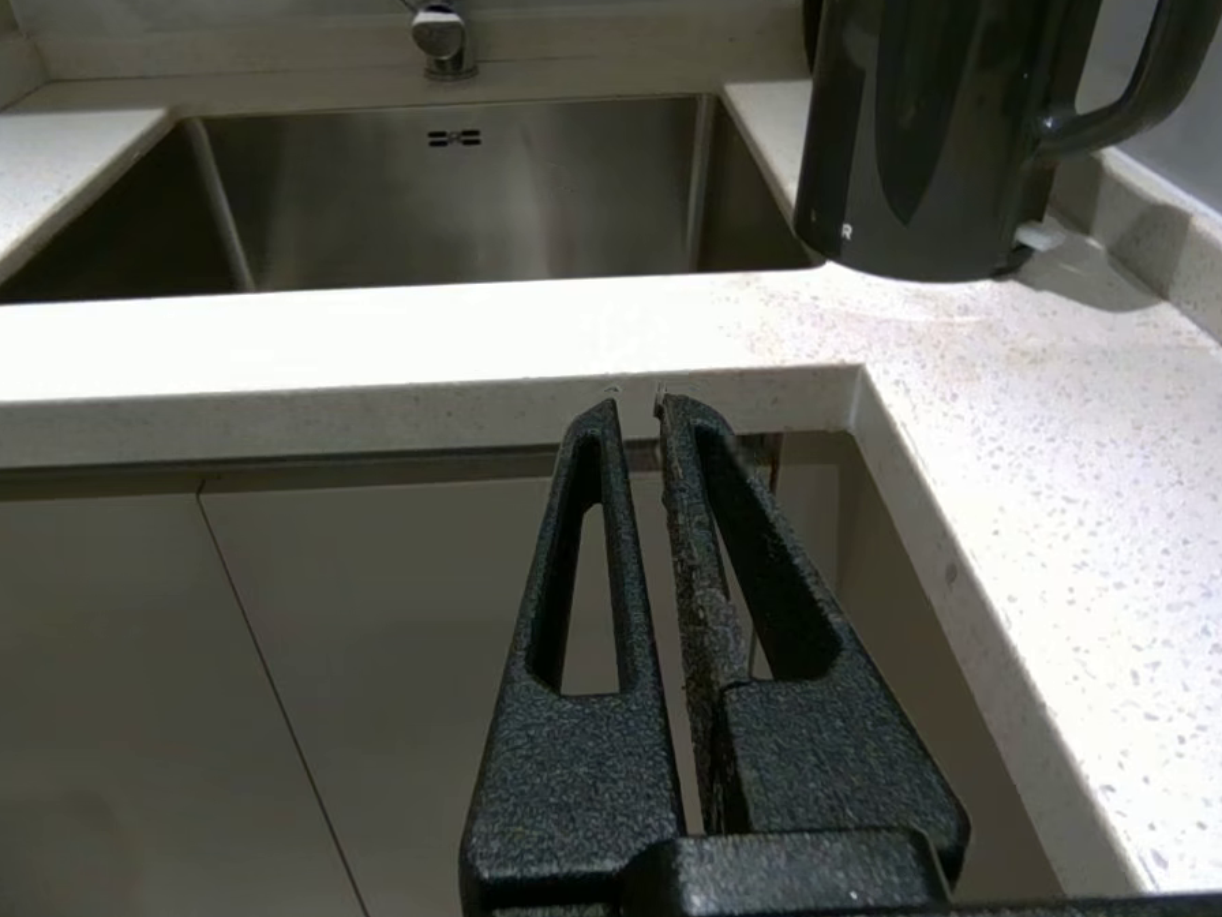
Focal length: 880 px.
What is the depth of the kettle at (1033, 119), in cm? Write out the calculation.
Physical span ≈ 16.7 cm
Edges: (808, 119), (1164, 119)
Span in the image = 1164 − 808 = 356 px
Depth = focal length × physical span ÷ span in the image = 880 × 16.7 ÷ 356 = 41.3 cm
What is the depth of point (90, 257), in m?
0.62
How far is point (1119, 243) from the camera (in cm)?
48.2
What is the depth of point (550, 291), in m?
0.48
